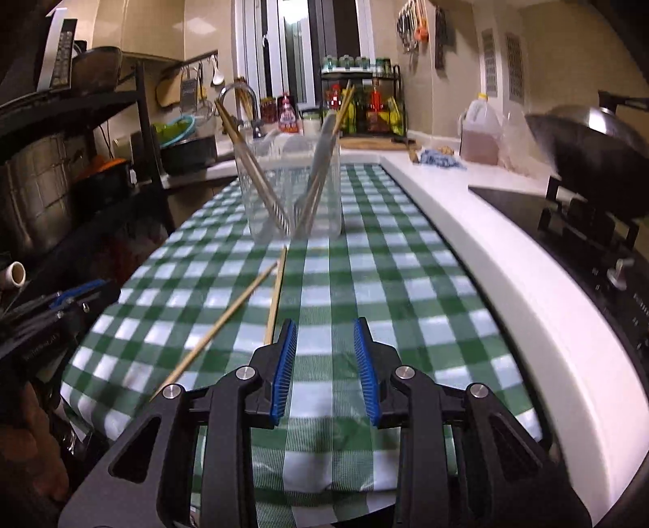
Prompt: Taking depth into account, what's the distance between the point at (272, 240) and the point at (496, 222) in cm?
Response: 32.9 centimeters

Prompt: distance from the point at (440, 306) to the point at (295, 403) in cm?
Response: 17.0 centimeters

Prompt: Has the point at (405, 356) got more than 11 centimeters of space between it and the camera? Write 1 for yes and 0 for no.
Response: 1

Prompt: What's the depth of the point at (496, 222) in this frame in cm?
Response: 27.7 centimeters

